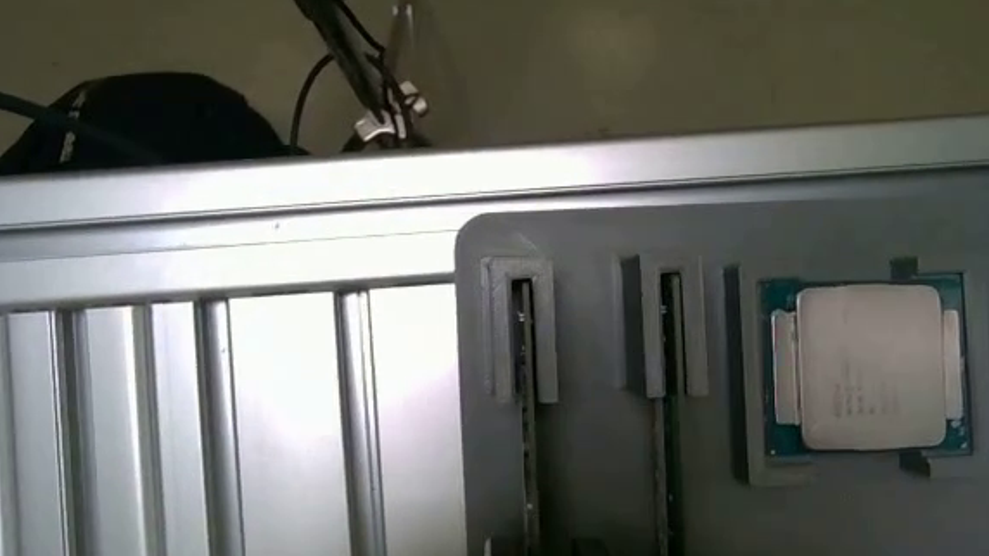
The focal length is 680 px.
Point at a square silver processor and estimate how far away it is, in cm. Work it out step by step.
Location: (872, 384)
Opposite edges: (871, 286), (876, 450)
Size in the image = √((876 − 871)² + (450 − 286)²) = 164 px
Real size ≈ 4.2 cm
Depth = focal length × real size / size in the image = 680 × 4.2 / 164 = 17.4 cm
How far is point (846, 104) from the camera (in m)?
1.063
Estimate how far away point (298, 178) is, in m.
0.193
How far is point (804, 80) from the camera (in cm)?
106.4
